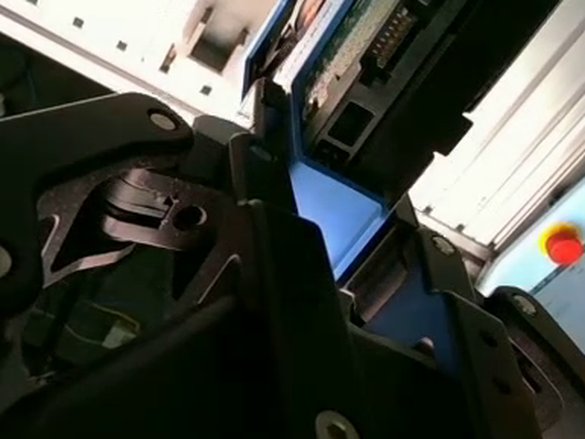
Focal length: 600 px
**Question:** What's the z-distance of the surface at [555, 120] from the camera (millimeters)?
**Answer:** 537 mm

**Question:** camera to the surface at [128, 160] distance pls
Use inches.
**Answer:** 3.8 in

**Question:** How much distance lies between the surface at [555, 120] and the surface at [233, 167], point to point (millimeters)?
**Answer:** 496 mm

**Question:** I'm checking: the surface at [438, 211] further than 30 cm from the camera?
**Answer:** yes

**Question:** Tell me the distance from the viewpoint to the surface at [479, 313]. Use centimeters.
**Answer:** 10.6 cm

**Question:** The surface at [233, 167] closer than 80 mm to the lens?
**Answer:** no

